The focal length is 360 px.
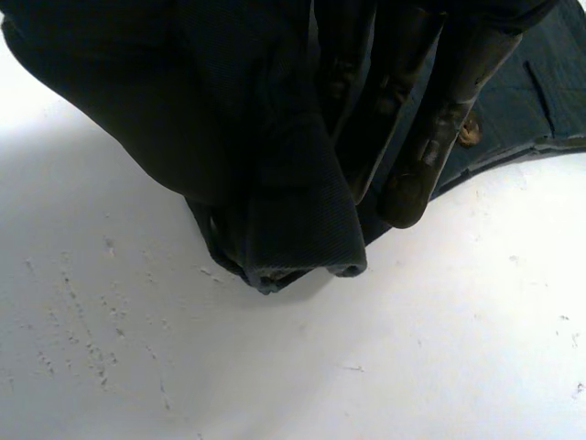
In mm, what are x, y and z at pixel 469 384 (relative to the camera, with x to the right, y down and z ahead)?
(76, 71, 152)

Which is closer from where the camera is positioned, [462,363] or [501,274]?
[462,363]

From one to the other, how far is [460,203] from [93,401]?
178 millimetres

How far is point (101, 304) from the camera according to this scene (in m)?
0.106

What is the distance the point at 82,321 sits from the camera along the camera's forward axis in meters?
0.103

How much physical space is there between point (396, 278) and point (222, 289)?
7.5 cm

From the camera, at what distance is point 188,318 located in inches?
4.49

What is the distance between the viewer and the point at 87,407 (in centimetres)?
9.8

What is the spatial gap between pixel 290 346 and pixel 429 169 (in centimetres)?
7.5

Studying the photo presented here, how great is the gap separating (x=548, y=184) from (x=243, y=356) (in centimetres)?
22.4

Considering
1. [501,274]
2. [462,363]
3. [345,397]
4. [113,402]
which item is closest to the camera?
[113,402]

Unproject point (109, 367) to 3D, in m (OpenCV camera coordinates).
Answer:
(-0.052, 0.043, 0.103)

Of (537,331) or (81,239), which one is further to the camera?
(537,331)

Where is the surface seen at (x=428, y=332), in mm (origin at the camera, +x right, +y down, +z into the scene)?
(58, 48, 151)

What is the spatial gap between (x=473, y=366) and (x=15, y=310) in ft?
0.562

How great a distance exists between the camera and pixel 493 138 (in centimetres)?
20.8

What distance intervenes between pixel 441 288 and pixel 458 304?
0.011 m

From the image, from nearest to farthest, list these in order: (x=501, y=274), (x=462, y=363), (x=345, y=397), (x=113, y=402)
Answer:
(x=113, y=402) → (x=345, y=397) → (x=462, y=363) → (x=501, y=274)

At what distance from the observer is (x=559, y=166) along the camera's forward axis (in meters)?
0.244

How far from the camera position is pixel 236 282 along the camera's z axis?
0.124 metres

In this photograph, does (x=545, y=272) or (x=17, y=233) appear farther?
(x=545, y=272)

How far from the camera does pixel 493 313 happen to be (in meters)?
0.171

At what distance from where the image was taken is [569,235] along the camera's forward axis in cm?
22.2
